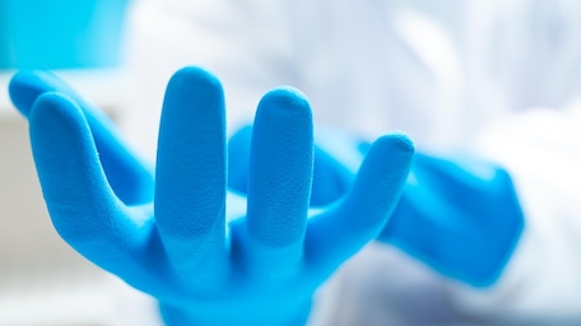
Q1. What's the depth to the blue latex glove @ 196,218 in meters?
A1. 0.352 m

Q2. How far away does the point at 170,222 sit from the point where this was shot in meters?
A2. 0.354 m

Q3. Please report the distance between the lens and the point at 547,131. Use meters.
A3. 0.507 m

